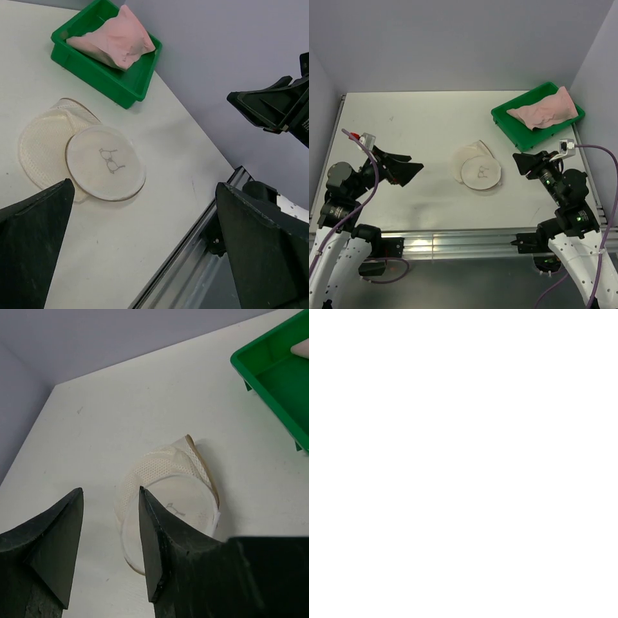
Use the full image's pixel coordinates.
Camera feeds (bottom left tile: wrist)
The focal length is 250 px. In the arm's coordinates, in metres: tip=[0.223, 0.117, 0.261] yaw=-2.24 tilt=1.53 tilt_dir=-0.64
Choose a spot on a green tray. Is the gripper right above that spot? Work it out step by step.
Green tray: at (275, 380)
Going straight down, the gripper lands at: (236, 578)
Error right in the picture ≈ 0.142 m
Error up in the picture ≈ 0.292 m
Picture right, in the arm's axes = (cos(yaw), sin(yaw)) = (cos(-2.24), sin(-2.24)) = (-0.620, -0.784)
Picture up, in the arm's axes = (-sin(yaw), cos(yaw)) = (0.784, -0.620)
Move = error right · picture right + error up · picture up = 0.142 · (-0.620, -0.784) + 0.292 · (0.784, -0.620) = (0.141, -0.292) m
Target = tip + move = (0.223, 0.117) + (0.141, -0.292) = (0.364, -0.175) m
Length of the move = √(0.141² + (-0.292)²) = 0.324 m
Lined up (within 0.02 m)? 0.324 ≥ 0.02, so no
